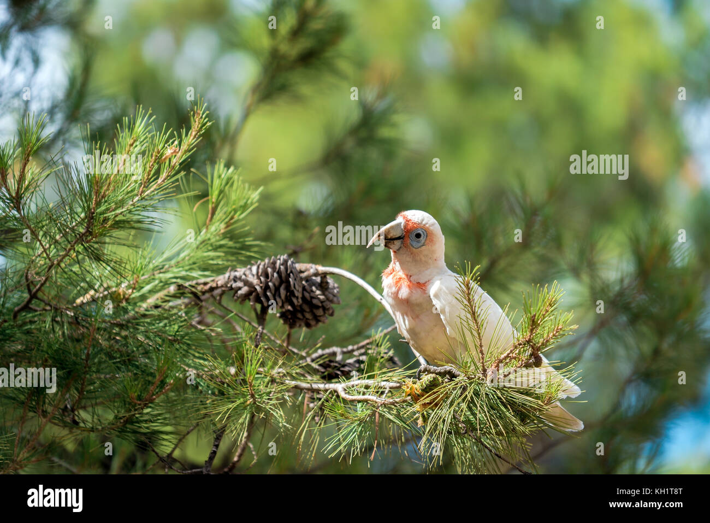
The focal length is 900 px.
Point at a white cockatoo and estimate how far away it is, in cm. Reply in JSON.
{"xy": [442, 308], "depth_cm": 107.8}
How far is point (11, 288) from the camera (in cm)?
104.6
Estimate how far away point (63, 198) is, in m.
0.979
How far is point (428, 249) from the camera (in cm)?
112.1
